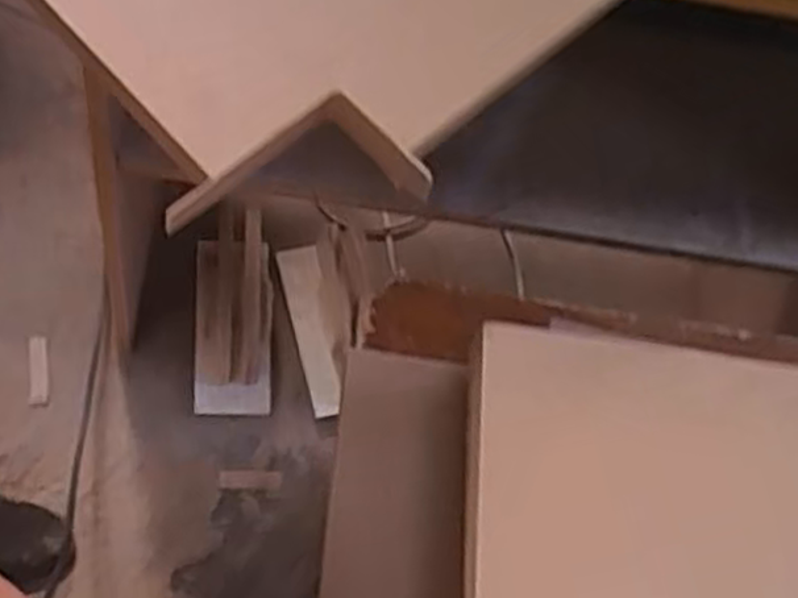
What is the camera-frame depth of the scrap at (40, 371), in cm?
130.4
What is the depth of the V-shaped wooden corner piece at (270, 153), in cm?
41.2
